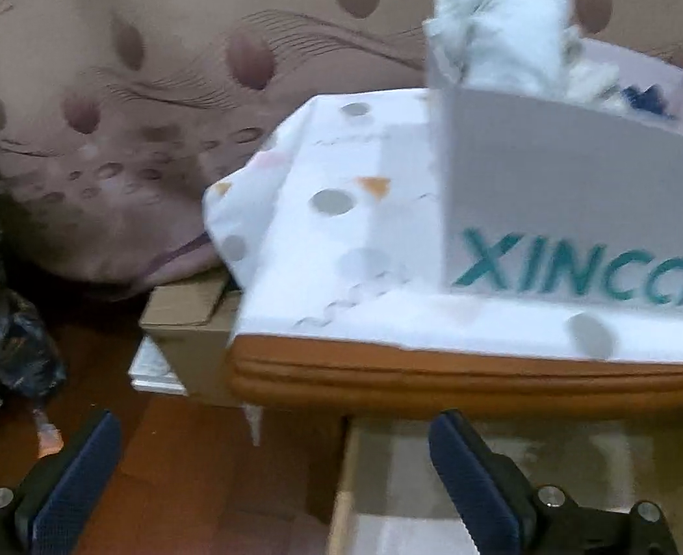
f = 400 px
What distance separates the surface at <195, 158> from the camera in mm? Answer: 529
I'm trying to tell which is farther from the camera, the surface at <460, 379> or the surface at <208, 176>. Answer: surface at <208, 176>
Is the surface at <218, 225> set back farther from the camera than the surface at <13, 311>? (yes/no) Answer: no
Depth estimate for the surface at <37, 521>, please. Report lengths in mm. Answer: 49
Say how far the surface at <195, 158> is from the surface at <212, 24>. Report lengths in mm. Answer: 201
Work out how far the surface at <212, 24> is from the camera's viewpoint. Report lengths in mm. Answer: 397
